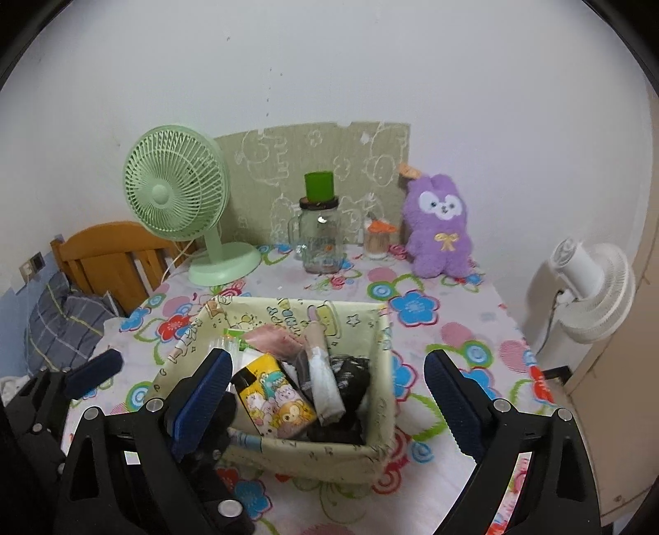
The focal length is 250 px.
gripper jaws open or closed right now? The gripper jaws are open.
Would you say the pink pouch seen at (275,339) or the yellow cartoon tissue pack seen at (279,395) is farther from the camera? pink pouch
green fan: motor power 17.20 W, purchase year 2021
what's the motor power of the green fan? The green fan's motor power is 17.20 W.
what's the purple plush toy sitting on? the table with the floral cloth
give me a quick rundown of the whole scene A table with a colorful floral cloth holds a fabric bin full of packets and small items, with a green fan, a glass jar with a green top and a purple plush toy behind it. A white fan is off to the right, and a wooden chair is on the left. Black robot arms with dark blue pads reach in from the bottom of the view.
